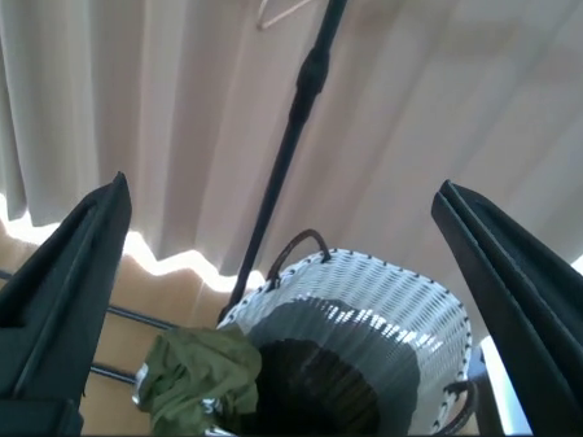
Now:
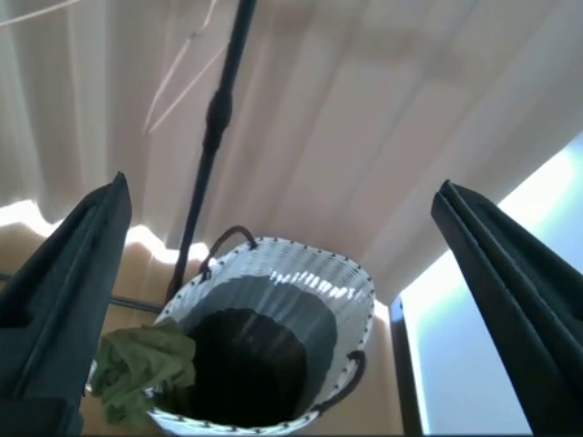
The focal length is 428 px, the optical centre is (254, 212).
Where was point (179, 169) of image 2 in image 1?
[241, 184]
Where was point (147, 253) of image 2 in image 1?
[197, 280]
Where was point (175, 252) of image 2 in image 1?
[232, 278]
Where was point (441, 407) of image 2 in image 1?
out of view
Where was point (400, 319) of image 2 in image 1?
[485, 372]
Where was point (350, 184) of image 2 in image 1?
[426, 209]
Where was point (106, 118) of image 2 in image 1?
[172, 123]
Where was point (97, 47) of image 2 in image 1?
[172, 43]
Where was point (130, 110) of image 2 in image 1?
[197, 115]
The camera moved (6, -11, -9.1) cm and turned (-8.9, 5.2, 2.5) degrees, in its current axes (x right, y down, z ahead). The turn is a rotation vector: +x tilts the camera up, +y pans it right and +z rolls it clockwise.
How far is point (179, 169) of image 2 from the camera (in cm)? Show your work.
Same point in image 1: (241, 184)
Lens distortion: small
Corrected for the turn = (241, 184) rotated by (8.9, -5.2, -2.5) degrees = (198, 117)
Shift in y = 117 − 169 = -52 px
Pixels from centre = 117 − 212 = -95 px
Depth = (focal length × move down − pixels from centre × move ahead) / shift = (428 × (-11) − (-95) × (-9.1)) / (-52) = (-4708 − 864.5) / (-52) = -5572.5 / (-52) = 107.2 cm
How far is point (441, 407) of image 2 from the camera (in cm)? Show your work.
Same point in image 1: out of view, so can't triangulate
Depth by eye ≈ 104.5 cm
